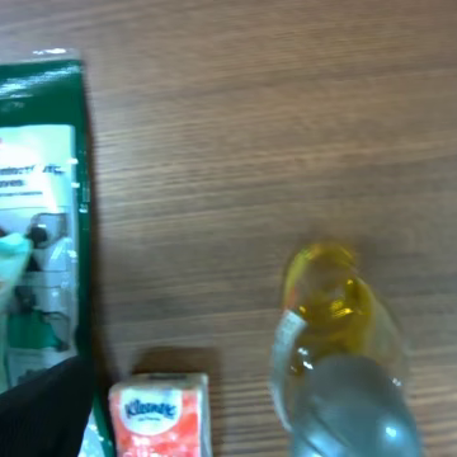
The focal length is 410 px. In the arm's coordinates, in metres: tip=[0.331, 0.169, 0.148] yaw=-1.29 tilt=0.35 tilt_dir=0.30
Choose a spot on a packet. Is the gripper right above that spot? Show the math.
Packet: at (158, 401)
Where the gripper would land: (293, 264)
Error right in the image: about -0.077 m
Error up in the image: about -0.077 m
Image right, in the arm's axes = (cos(yaw), sin(yaw)) = (cos(-1.29), sin(-1.29)) = (0.277, -0.961)
Image up, in the arm's axes = (-sin(yaw), cos(yaw)) = (0.961, 0.277)
Move = error right * image right + error up * image up = -0.077 * (0.277, -0.961) + (-0.077) * (0.961, 0.277) = (-0.095, 0.053) m
New position = tip + move = (0.331, 0.169) + (-0.095, 0.053) = (0.236, 0.222) m
Length of the move = sqrt((-0.095)^2 + 0.053^2) = 0.109 m
Lined up (within 0.02 m)? 0.109 >= 0.02, so no
